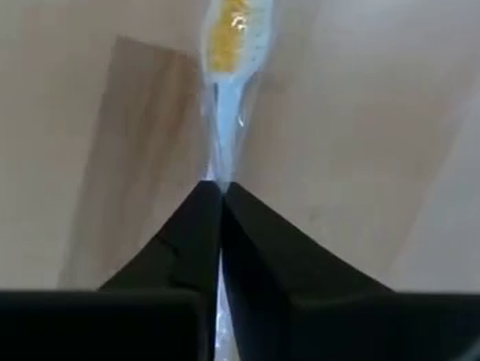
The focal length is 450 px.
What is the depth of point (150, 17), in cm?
10.9
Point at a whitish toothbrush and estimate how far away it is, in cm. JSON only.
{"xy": [235, 36], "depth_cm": 10.9}
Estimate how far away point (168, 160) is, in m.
0.12
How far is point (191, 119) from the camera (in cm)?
11.5
